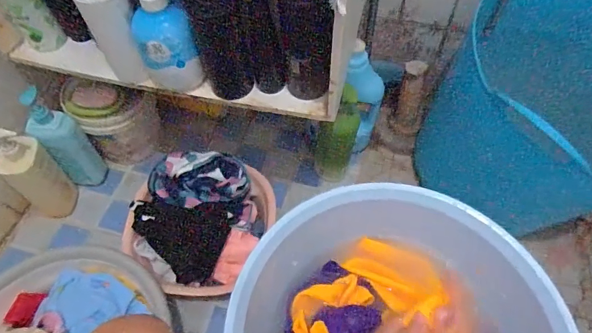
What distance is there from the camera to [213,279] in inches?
28.09

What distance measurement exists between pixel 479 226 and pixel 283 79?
0.35 m

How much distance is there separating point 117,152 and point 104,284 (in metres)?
0.32

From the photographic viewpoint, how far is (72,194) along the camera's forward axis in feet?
2.91

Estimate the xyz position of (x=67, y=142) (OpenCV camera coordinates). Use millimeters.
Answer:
(-489, -51, 830)

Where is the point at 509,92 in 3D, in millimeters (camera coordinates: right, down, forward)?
(476, -164, 856)

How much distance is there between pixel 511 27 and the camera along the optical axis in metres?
0.79

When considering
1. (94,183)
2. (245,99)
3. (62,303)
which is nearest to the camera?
(245,99)

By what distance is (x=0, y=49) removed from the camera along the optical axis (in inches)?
26.49

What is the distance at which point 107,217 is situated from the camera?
37.50 inches

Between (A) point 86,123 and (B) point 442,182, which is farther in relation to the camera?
(B) point 442,182

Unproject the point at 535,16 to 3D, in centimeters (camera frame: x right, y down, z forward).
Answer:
(48.6, -30.5, 77.9)

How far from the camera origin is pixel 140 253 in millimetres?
738

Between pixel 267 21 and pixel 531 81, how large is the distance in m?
0.63

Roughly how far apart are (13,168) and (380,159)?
789 mm

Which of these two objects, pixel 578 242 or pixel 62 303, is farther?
pixel 578 242

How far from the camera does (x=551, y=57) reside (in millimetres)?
812

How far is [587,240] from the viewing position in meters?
0.83

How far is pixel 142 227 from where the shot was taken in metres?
0.73

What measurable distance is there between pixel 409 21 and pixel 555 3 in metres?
0.29

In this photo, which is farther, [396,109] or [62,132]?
[396,109]

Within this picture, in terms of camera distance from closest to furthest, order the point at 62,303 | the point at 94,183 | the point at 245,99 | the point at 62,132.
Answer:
the point at 245,99, the point at 62,303, the point at 62,132, the point at 94,183

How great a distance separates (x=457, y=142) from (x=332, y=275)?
510 mm
